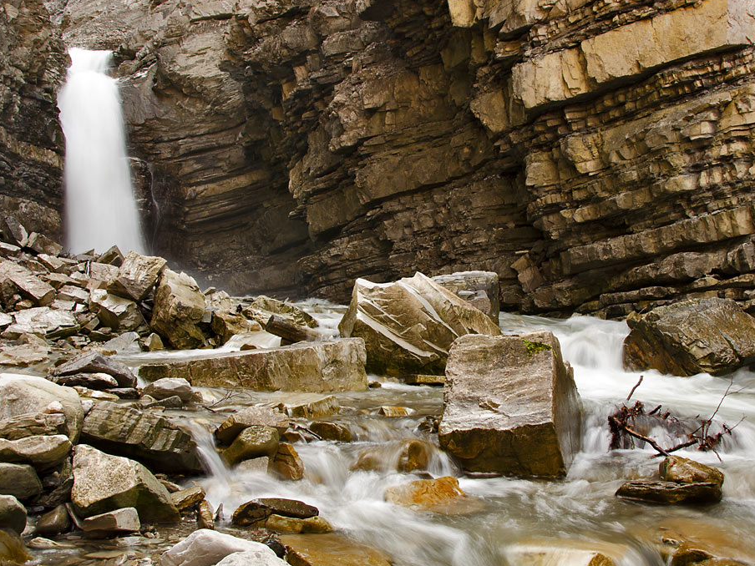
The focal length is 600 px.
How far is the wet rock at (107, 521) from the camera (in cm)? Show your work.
Opposite edges: (81, 524), (139, 519)
Real size ≈ 31.9 cm
Size in the image = √((139 − 81)² + (524 − 519)²) = 58 px
Depth = focal length × real size / size in the image = 600 × 31.9 / 58 = 330.0 cm
